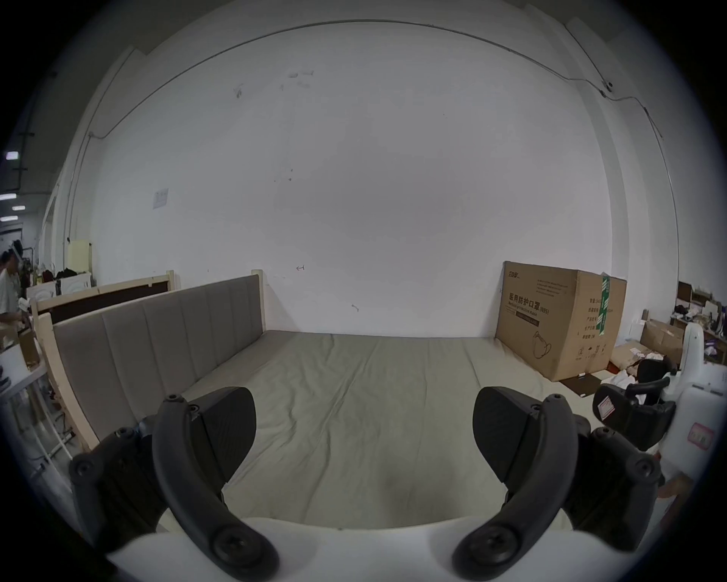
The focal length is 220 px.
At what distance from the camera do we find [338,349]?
1.05m

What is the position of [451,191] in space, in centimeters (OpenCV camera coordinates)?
(51.7, -59.2, 111.6)

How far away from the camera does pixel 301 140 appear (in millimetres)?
1095

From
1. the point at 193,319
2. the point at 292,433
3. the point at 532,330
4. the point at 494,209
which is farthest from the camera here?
the point at 494,209

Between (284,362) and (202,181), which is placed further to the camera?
(202,181)

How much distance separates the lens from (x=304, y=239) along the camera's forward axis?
3.927ft

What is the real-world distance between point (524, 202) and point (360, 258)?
3.791ft

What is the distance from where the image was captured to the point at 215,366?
0.75 metres

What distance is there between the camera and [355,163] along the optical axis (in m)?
1.11

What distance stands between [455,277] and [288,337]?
40.65 inches

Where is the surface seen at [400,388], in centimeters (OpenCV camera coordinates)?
(13.2, 35.0, 72.3)

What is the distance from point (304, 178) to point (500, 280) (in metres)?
1.35

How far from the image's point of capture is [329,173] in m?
1.13

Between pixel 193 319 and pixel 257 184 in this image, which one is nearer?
pixel 193 319

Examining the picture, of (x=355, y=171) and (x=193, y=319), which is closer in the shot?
(x=193, y=319)

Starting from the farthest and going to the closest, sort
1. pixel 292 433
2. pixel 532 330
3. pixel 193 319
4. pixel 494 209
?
pixel 494 209
pixel 532 330
pixel 193 319
pixel 292 433

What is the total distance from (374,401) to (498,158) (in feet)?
5.07

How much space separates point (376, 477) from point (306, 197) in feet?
4.27

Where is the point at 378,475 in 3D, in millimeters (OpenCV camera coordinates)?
(34, 408, 365)

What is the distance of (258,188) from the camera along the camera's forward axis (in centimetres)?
115.4

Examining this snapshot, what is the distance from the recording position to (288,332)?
124.8 centimetres

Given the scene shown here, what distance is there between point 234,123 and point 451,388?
208.5 cm

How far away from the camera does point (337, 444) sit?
45.9 cm
